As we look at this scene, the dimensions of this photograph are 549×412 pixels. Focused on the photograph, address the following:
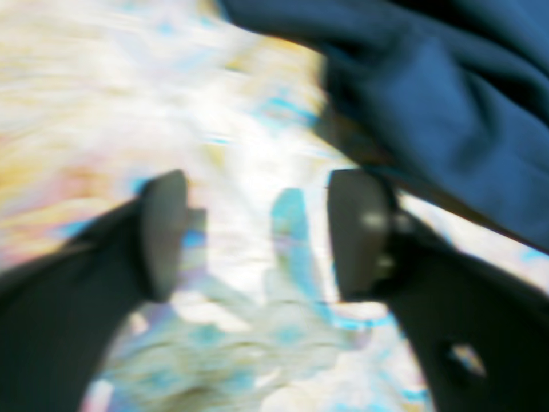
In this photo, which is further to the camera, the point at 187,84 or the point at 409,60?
the point at 187,84

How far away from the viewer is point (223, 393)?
0.144m

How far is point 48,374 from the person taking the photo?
60 millimetres

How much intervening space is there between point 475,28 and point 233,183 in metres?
0.157

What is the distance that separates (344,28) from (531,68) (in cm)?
10.8

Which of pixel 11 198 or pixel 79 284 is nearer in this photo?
pixel 79 284

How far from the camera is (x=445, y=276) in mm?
70

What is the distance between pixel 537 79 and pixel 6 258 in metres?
0.275

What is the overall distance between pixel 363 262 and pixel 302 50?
120 millimetres

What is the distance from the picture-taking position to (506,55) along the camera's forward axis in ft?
0.563

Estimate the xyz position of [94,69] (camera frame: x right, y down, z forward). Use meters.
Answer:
(-0.081, -0.061, 0.137)

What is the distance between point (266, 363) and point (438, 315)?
0.102m

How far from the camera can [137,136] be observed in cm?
14.0

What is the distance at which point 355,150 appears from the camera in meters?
0.162

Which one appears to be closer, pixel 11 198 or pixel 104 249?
pixel 104 249

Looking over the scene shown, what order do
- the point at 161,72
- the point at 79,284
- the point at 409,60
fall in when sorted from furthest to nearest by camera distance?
1. the point at 161,72
2. the point at 409,60
3. the point at 79,284

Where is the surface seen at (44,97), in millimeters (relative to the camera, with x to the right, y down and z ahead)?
(-100, -47, 132)

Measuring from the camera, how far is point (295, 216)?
0.155m

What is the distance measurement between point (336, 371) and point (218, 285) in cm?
7.5

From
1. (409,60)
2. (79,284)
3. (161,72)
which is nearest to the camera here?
(79,284)

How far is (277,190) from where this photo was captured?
0.153 m

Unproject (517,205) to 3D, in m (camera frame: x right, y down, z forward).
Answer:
(0.127, 0.000, 0.164)

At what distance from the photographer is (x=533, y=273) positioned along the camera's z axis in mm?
186
